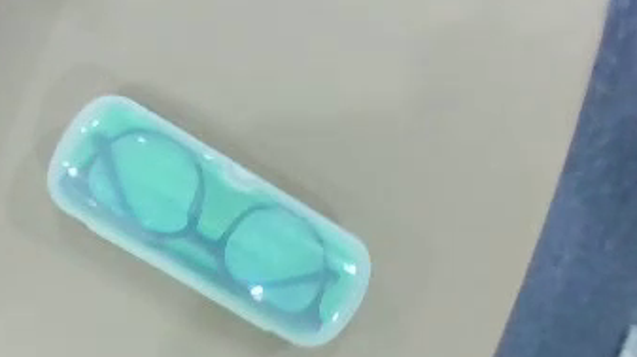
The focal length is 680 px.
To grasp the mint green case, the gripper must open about 59 millimetres.
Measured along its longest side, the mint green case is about 161 millimetres.
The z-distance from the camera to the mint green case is 312 millimetres.
